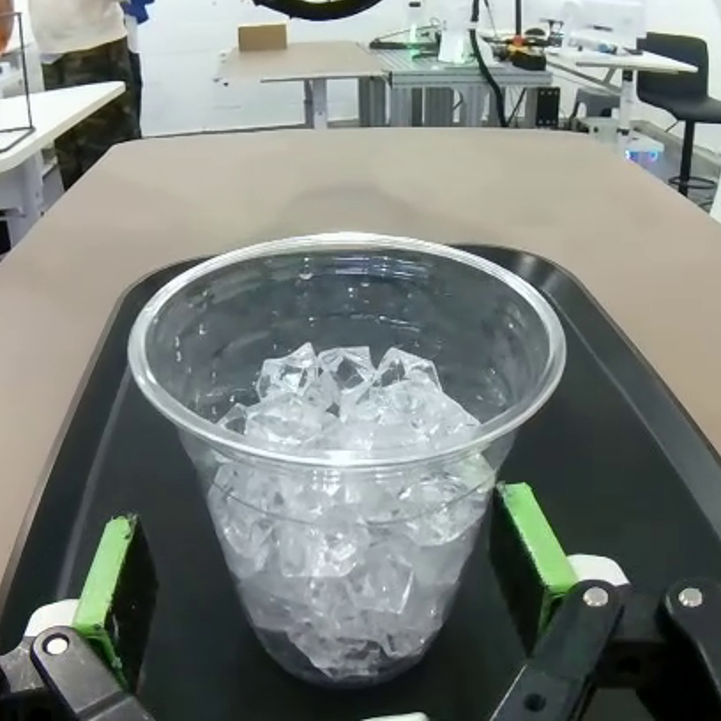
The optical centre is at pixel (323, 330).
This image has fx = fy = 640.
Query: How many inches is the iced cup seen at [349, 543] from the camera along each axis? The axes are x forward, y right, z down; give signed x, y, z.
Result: (4.9, 0.2, 1.7)
